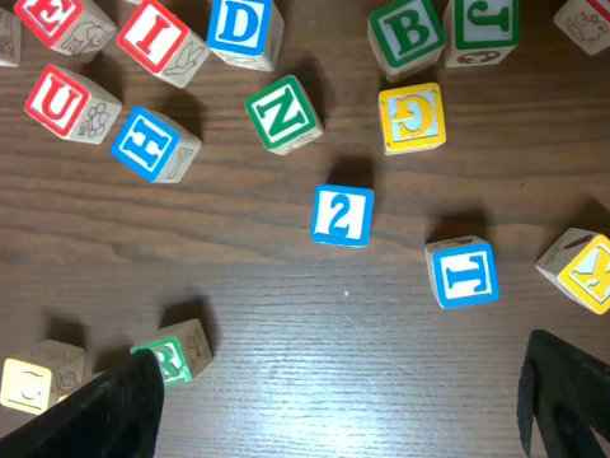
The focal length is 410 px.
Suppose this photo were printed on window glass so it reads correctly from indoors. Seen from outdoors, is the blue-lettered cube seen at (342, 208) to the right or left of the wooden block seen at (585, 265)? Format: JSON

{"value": "right"}

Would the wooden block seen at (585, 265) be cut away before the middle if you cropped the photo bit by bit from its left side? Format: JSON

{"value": "no"}

